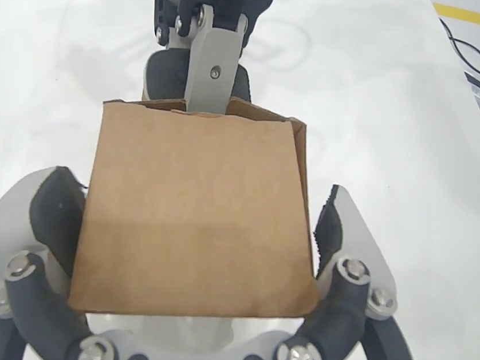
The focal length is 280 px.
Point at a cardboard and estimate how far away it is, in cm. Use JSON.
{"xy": [196, 221], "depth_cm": 9.3}
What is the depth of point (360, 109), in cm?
23.4
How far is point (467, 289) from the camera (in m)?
0.175
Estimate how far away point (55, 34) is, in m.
0.234
